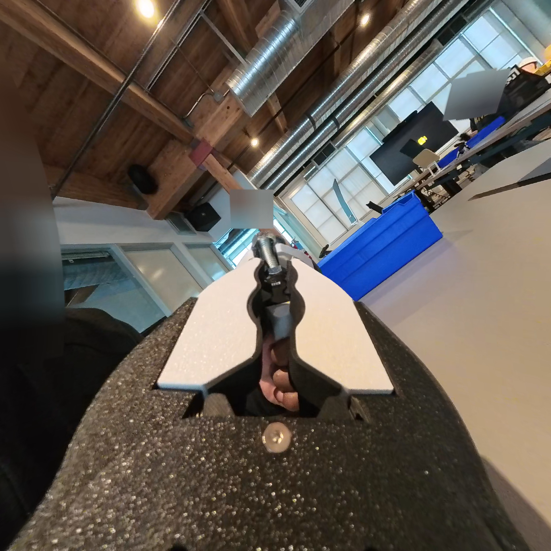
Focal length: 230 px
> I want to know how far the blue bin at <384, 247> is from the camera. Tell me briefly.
The distance from the camera to the blue bin at <384, 247> is 0.4 m.
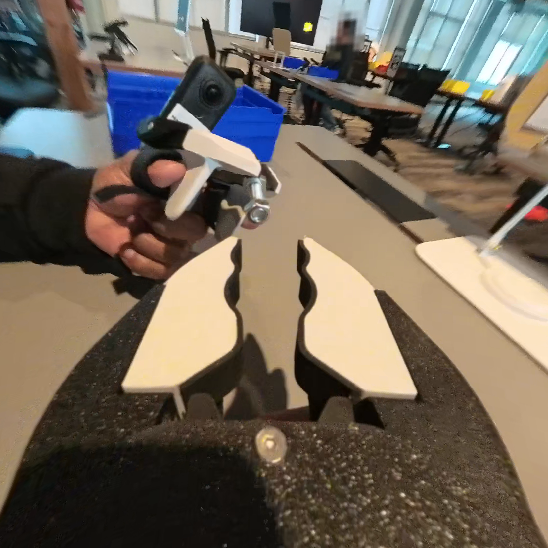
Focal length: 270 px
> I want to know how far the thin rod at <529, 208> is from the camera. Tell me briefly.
The distance from the camera to the thin rod at <529, 208> is 0.4 m.
